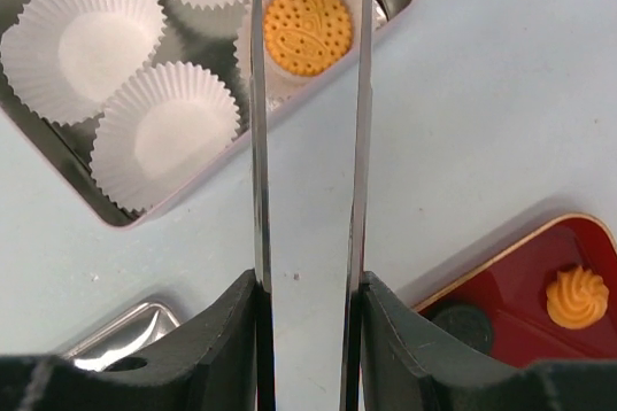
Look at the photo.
Q: Quick one: tapping the dotted round orange cookie at (309, 33) to move it farther from the flower-shaped orange cookie at (579, 294). left or right side, as seen in the image?
(A) left
(B) right
A: B
Q: Trimming the image from the bottom edge upward, which of the white fluted paper cup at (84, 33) or the flower-shaped orange cookie at (579, 294) stays visible longer?
(A) the flower-shaped orange cookie
(B) the white fluted paper cup
A: B
Q: After the wrist spins the camera 360 degrees about its viewing axis, where does the white fluted paper cup appear, left or right?
(A) right
(B) left
A: B
Q: Does nudging the white fluted paper cup toward the right edge of the picture mean closing in on the flower-shaped orange cookie at (579, 294) sideways?
(A) no
(B) yes
A: B
